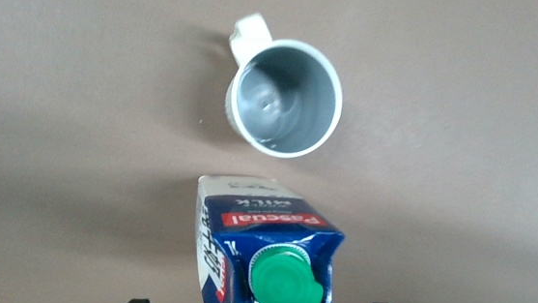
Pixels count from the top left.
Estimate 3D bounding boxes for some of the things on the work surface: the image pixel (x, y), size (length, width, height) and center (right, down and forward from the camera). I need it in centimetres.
white mug: [284, 97], [9.9, 7.9, 9.7], [-0.1, -4.6, 31.8] cm

